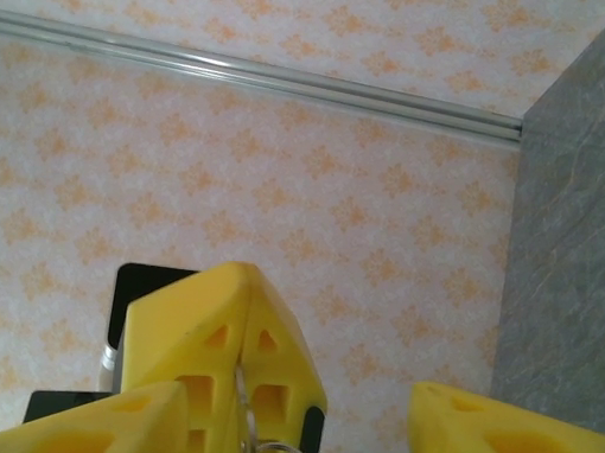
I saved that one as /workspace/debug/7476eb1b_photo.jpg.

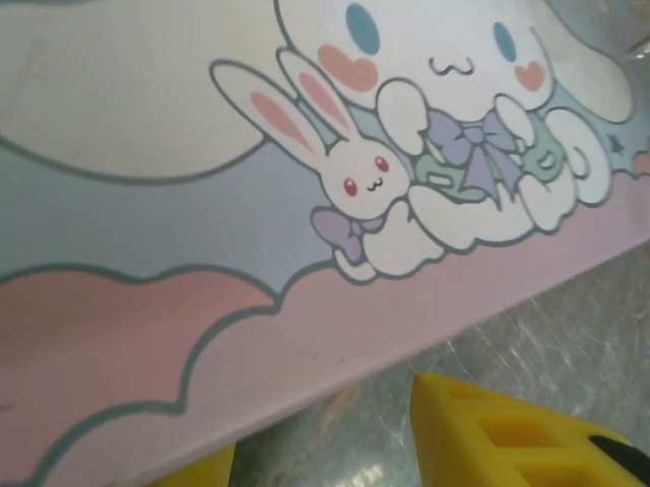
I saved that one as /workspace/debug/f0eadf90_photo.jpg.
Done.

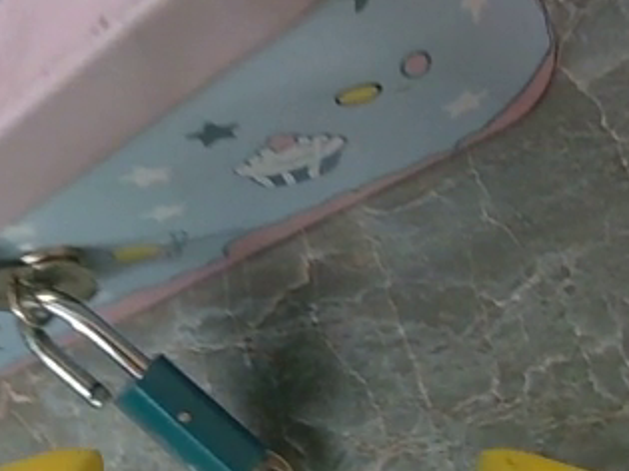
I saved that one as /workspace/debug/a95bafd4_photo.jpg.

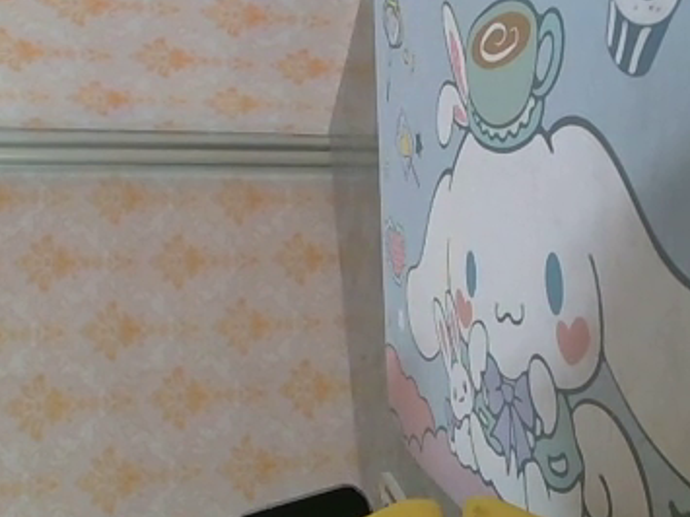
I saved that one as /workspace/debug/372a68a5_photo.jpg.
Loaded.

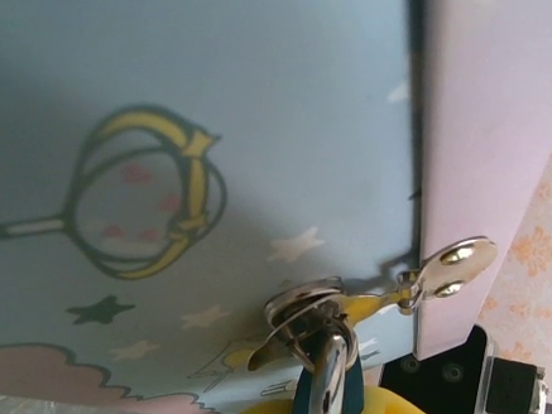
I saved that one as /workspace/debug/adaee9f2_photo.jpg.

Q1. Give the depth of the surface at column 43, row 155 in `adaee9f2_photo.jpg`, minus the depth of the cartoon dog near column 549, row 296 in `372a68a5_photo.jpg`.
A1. -61 mm

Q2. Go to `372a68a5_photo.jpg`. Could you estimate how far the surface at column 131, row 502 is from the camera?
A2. 732 mm

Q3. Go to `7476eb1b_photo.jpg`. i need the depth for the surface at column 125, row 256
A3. 698 mm

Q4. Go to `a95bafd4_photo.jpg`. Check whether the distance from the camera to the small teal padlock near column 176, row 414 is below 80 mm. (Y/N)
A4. N

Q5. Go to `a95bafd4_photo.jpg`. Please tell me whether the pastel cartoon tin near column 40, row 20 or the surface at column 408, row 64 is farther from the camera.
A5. The surface at column 408, row 64

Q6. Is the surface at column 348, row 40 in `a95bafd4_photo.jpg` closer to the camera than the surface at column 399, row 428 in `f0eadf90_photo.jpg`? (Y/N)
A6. Y

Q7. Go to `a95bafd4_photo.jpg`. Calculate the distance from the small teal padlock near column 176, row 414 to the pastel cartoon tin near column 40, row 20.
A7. 70 mm

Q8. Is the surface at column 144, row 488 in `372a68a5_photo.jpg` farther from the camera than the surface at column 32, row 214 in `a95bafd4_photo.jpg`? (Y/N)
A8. Y

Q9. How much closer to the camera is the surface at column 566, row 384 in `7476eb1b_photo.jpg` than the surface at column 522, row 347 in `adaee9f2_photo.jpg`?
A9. 151 mm

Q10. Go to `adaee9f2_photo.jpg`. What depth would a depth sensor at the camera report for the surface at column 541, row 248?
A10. 565 mm

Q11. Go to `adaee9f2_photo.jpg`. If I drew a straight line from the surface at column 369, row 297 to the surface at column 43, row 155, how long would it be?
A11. 55 mm

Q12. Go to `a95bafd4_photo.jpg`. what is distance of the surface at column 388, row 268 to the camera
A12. 140 mm

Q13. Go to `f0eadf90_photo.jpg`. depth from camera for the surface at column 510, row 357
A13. 163 mm

